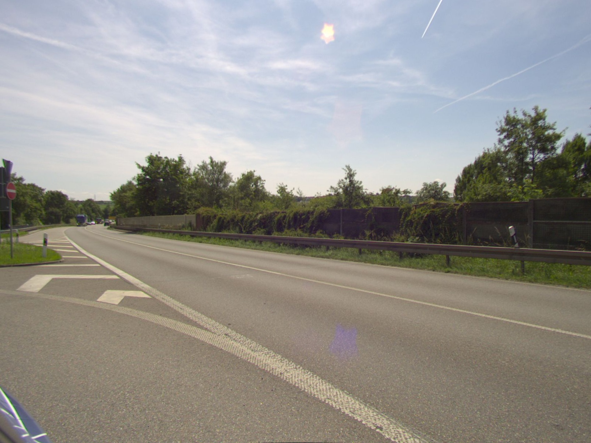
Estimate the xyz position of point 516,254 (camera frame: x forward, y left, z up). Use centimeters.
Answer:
(940, -570, -82)

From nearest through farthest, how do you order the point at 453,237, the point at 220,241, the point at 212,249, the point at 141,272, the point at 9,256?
the point at 141,272, the point at 453,237, the point at 9,256, the point at 212,249, the point at 220,241

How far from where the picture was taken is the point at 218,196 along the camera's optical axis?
47191 mm

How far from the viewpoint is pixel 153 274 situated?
34.3 feet

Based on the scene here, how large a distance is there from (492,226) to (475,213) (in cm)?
65

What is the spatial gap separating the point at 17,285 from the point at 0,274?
2.78 m

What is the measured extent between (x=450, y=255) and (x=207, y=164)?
43413 mm

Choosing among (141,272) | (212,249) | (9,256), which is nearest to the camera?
(141,272)

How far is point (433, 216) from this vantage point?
1285 centimetres

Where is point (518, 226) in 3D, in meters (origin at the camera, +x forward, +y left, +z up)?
(10.69, -6.53, -0.13)

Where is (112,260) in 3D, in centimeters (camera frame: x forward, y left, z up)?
(1488, 734, -153)

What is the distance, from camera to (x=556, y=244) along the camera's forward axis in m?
9.91

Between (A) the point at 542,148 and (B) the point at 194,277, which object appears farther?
(A) the point at 542,148

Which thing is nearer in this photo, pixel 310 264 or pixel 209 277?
pixel 209 277

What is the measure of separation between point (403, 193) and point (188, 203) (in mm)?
31478

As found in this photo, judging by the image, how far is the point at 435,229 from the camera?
41.8 feet

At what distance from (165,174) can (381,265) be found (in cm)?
4266

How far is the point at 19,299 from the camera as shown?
287 inches

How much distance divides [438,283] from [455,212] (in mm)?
4517

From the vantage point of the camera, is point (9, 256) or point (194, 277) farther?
point (9, 256)

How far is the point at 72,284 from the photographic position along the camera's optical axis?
29.1 feet

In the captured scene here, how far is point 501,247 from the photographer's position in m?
11.1

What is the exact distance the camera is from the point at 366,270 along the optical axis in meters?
11.4
